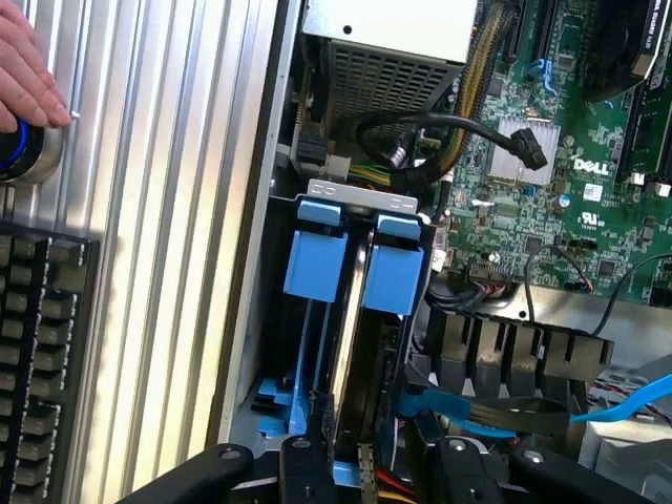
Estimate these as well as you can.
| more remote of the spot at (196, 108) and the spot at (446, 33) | the spot at (196, 108) |
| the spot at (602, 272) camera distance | 12.1 inches |
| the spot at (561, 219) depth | 12.0 inches |
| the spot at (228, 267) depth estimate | 12.9 inches |
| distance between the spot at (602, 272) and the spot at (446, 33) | 9.6 inches |
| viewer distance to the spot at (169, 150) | 12.7 inches |
